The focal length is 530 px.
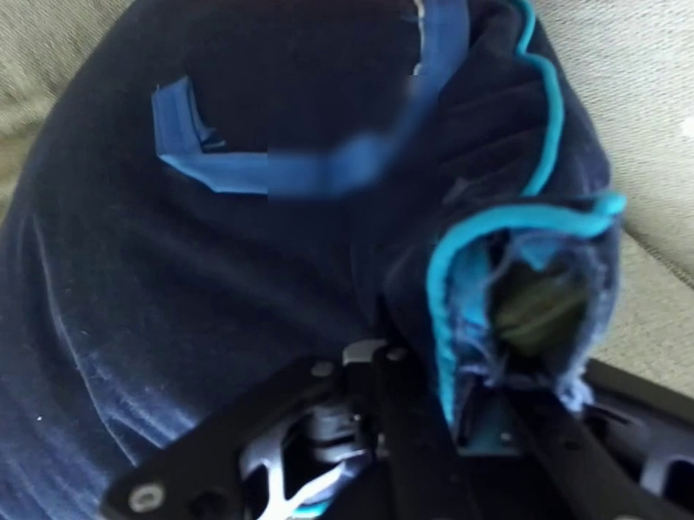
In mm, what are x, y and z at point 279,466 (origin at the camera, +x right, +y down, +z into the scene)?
(-13, 41, 103)

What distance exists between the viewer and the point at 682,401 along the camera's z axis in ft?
0.36

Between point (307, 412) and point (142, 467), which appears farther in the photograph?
point (307, 412)

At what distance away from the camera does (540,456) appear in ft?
0.29

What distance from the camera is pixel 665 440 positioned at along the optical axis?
0.347 feet

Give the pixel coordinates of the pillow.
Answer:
[178, 275]

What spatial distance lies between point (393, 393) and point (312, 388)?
1.8 centimetres

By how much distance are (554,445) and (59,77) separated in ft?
1.66

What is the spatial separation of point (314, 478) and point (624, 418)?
6.6 cm

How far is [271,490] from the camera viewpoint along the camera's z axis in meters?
0.10

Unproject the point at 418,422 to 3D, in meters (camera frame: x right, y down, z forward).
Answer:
(0.013, 0.029, 0.094)

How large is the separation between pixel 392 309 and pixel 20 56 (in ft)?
1.50

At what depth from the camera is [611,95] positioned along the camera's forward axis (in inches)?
14.01

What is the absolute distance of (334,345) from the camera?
0.17 m

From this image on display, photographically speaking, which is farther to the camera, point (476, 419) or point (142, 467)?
point (476, 419)

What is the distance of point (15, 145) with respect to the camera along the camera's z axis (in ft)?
1.58

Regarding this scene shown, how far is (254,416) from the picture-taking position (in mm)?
101

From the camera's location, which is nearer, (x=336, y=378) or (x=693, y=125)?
(x=336, y=378)
